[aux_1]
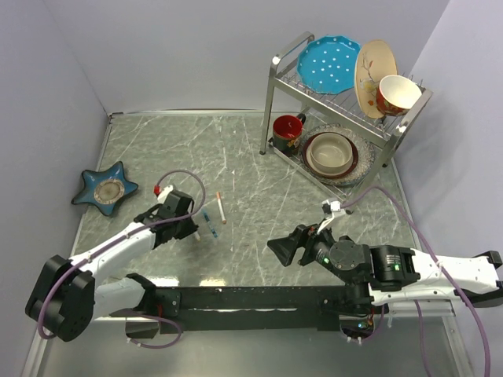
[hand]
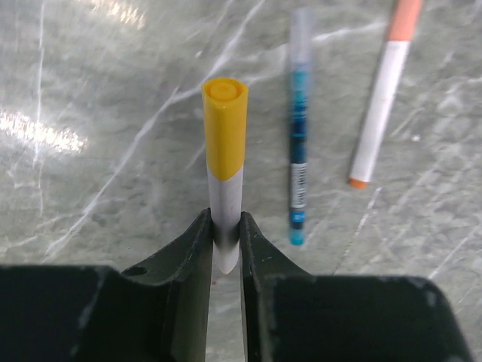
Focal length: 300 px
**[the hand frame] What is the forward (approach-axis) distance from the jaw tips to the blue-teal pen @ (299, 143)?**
4.7 cm

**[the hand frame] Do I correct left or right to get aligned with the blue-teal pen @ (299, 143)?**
right

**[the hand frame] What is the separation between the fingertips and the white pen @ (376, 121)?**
11.3 cm

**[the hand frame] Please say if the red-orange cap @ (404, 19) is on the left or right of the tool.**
right

